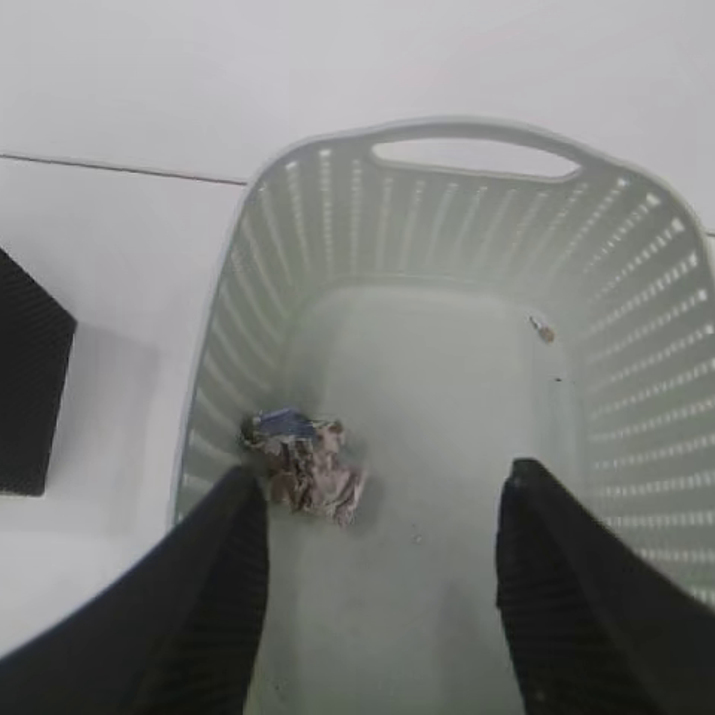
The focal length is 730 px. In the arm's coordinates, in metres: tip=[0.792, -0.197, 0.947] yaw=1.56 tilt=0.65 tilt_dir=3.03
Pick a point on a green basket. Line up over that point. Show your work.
Green basket: pixel (651, 432)
Where the gripper would land: (344, 487)
Gap right in the image ≈ 0.106 m
Gap up in the image ≈ 0.017 m
Image right, in the arm's axes = (cos(yaw), sin(yaw)) = (cos(1.56), sin(1.56)) = (0.011, 1.000)
Image up, in the arm's axes = (-sin(yaw), cos(yaw)) = (-1.000, 0.011)
Move = gap right × image right + gap up × image up = 0.106 × (0.011, 1.000) + 0.017 × (-1.000, 0.011) = (-0.016, 0.106) m
New position = tip + move = (0.792, -0.197) + (-0.016, 0.106) = (0.776, -0.091) m
Distance to move = √((-0.016)² + 0.106²) = 0.107 m
Lined up already (within 0.02 m)? 0.107 ≥ 0.02, so no
